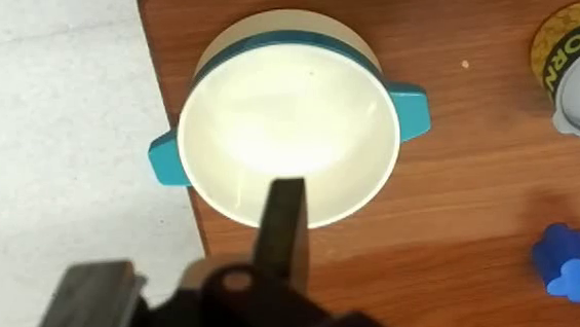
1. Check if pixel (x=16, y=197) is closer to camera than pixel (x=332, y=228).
no
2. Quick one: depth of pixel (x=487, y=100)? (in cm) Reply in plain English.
Along the camera's viewing axis, pixel (x=487, y=100) is 48.1 cm out.
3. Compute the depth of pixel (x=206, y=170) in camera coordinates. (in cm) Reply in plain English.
Relative to the camera, pixel (x=206, y=170) sits at a depth of 45.2 cm.
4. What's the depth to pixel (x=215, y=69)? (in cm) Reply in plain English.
In camera coordinates, pixel (x=215, y=69) has a depth of 39.8 cm.
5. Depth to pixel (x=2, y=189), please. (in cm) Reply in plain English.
In this image, the depth of pixel (x=2, y=189) is roughly 143.1 cm.
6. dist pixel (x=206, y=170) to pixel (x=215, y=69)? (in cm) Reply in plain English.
Pixel (x=206, y=170) and pixel (x=215, y=69) sit about 7.7 cm from each other.
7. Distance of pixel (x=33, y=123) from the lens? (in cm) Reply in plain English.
Pixel (x=33, y=123) has a depth from the camera of 134.8 cm.
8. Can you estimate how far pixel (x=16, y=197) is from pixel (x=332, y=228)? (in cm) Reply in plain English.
The straight-line distance between pixel (x=332, y=228) and pixel (x=16, y=197) is 103.9 cm.
